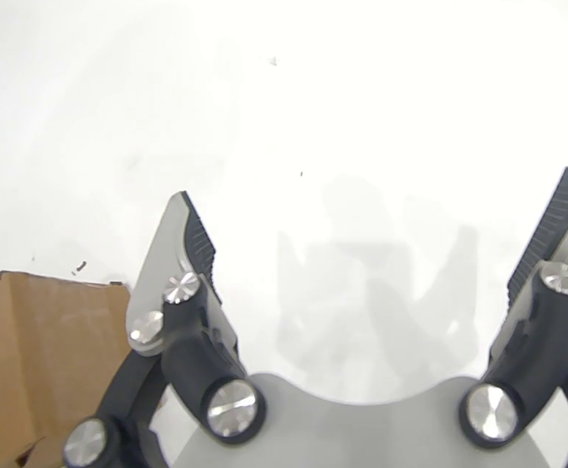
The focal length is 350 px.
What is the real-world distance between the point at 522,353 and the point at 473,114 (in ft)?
0.696

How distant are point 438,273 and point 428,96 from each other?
130 millimetres

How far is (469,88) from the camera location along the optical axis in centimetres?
22.7

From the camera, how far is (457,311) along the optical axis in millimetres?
202

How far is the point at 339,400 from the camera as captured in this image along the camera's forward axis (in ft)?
0.694

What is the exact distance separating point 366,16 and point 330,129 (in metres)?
0.114

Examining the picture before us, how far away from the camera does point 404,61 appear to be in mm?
247

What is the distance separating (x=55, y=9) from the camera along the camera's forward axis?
0.367 meters

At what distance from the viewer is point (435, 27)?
0.804 feet

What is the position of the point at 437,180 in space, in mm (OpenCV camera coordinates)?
(104, -36, 221)

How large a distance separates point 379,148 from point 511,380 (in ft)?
0.650

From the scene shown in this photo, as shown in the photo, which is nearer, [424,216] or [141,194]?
[424,216]

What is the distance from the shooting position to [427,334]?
0.205 metres

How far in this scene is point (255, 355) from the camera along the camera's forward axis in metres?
0.231

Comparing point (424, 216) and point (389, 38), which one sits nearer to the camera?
point (424, 216)

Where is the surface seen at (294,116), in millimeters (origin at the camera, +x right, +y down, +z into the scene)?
(9, -91, 261)

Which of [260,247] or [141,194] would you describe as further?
[141,194]

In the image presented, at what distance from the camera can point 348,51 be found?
262 mm

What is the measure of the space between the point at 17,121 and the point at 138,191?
0.515 ft

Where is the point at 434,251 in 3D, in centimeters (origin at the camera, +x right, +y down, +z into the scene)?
(9.5, 1.1, 21.3)

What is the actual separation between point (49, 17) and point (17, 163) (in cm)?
17.2
